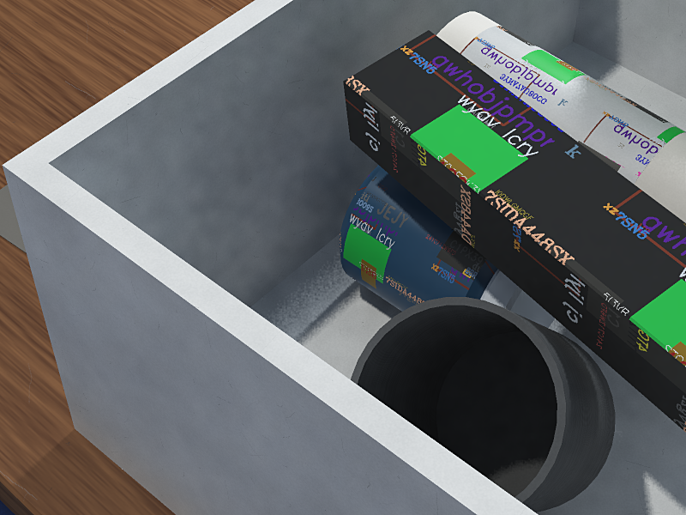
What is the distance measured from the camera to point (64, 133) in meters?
0.469

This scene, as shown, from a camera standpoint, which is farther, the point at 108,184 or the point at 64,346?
the point at 64,346

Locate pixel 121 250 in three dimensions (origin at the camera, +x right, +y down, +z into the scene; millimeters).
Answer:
(-76, -2, 430)

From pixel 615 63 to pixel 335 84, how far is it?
24.4cm

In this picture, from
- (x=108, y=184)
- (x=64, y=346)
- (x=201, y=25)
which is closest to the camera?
(x=108, y=184)

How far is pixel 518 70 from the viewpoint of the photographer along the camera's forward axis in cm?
56.2

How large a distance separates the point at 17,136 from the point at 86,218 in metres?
0.299

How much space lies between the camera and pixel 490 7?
66.4cm

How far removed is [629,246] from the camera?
1.519 ft

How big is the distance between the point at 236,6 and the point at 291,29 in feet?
0.905

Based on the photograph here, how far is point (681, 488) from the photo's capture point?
56.1cm

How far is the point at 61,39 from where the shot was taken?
776 millimetres

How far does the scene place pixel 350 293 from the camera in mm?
636

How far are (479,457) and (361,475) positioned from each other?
0.159m

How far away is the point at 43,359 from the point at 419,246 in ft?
0.633

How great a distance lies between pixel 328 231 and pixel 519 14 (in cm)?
16.6

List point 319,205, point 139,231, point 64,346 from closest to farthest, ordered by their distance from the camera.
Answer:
point 139,231, point 64,346, point 319,205

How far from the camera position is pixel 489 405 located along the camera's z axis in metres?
0.551

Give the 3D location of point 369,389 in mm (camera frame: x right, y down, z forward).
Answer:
(10, 50, 475)

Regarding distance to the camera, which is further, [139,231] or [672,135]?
[672,135]

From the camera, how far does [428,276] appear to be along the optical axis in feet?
1.871

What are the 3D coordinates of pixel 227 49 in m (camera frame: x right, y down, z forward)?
(-0.047, -0.084, 0.507)

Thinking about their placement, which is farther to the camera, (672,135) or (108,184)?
(672,135)
